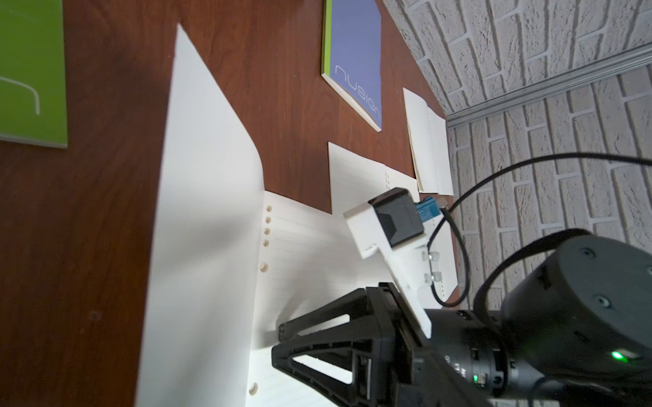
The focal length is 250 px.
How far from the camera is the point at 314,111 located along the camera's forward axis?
0.942 feet

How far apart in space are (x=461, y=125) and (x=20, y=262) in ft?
3.205

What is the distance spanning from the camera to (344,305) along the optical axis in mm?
202

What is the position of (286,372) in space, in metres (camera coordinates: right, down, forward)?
(-0.027, 0.108, 0.167)

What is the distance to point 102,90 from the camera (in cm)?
14.0

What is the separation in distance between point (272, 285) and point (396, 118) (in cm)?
38.4

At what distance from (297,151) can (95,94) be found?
15.4 cm

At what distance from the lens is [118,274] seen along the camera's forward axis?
0.133m

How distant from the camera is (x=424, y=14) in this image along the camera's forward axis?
552 millimetres

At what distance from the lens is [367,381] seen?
153 millimetres

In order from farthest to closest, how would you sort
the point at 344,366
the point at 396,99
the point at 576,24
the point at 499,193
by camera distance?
the point at 499,193 → the point at 576,24 → the point at 396,99 → the point at 344,366

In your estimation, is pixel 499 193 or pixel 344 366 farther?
pixel 499 193

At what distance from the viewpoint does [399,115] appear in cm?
49.3

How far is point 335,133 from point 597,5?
64.4 cm

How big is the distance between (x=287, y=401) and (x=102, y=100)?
0.785 ft

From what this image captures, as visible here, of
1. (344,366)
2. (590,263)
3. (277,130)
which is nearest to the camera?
(590,263)

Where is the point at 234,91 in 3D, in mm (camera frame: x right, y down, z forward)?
(-75, -86, 208)

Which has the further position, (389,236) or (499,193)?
(499,193)

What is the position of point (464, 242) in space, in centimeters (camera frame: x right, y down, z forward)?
(42.2, 11.4, 77.9)

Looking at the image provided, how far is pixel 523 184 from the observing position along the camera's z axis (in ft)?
2.370

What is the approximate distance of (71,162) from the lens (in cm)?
12.6

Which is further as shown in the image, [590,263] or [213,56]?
[213,56]

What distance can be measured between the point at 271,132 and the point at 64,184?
0.147 m
